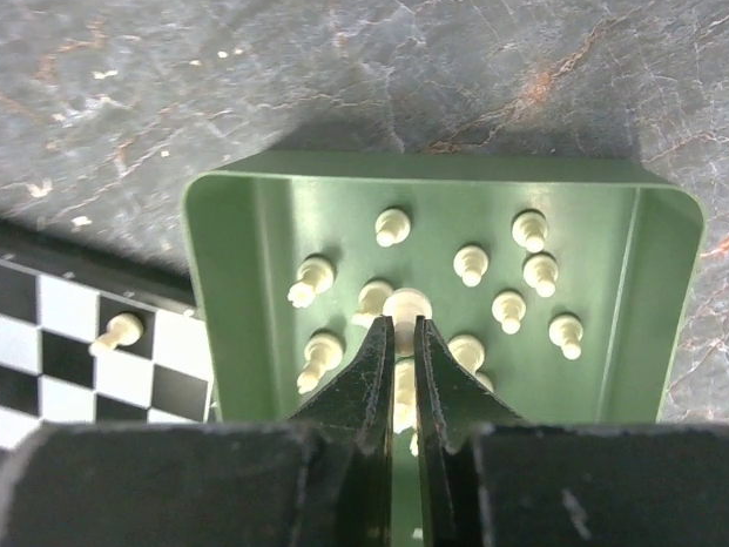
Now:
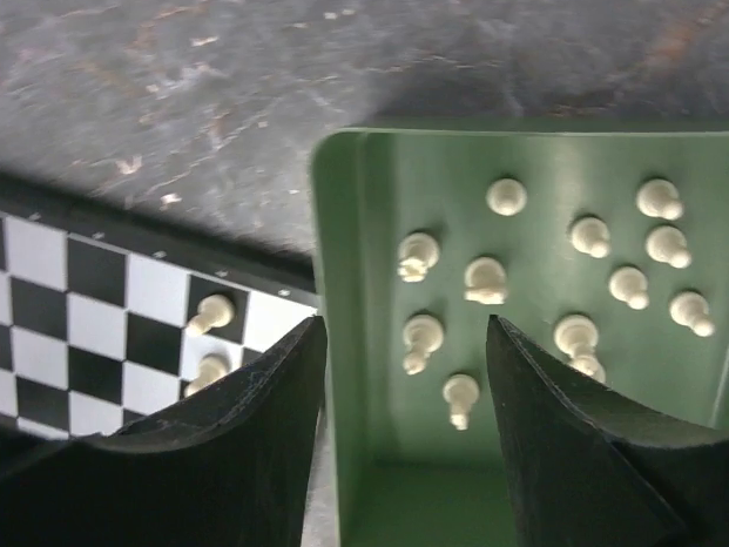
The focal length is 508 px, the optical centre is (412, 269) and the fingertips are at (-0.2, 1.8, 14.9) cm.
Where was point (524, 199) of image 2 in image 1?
[407, 229]
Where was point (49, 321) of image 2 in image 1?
out of view
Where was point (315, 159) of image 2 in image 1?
[185, 200]
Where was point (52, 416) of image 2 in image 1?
out of view
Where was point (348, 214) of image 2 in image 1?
[235, 245]
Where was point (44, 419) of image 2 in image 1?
out of view
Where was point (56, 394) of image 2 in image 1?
out of view
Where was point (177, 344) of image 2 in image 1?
[90, 359]
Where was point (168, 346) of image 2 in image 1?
[81, 361]
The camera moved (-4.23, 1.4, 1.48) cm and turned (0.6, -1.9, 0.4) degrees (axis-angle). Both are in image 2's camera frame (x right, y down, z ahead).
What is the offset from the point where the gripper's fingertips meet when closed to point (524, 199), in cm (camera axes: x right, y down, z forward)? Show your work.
Match in image 1: (407, 229)
Lens distortion: small
With the camera's turn undone = (407, 229) rotated by (-0.6, 1.9, -0.4) degrees = (424, 234)
Disparity in x = 424 - 524 = -100 px
Pixels from centre = 424 - 412 = 12 px
Depth = (focal length × move right - pixels from centre × move ahead) / disparity = (508 × (-4.23) - 12 × 1.48) / (-100) = (-2148.84 - 17.76) / (-100) = -2166.6 / (-100) = 21.7 cm
Right of the camera = (x - centre x) × depth / focal length = (524 - 412) × 21.7 / 508 = 4.8 cm
Down from the camera = (y - centre y) × depth / focal length = (199 - 269) × 21.7 / 508 = -3.0 cm
From the fingertips = (right, down, depth) - fingertips = (4.8, -3.0, 21.7) - (-0.2, 1.8, 14.9) = (5.0, -4.8, 6.8) cm
Between the fingers? no
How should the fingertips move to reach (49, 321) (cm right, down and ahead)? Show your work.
Match in image 1: out of view, so can't triangulate
Estimated depth ≈ 26.5 cm
Right of the camera ≈ -19.2 cm
Down from the camera ≈ 2.7 cm
From the fingertips = (right, down, depth) - fingertips = (-19.2, 2.7, 26.5) - (-0.2, 1.8, 14.9) = (-19.0, 0.9, 11.6) cm
Between the fingers? no
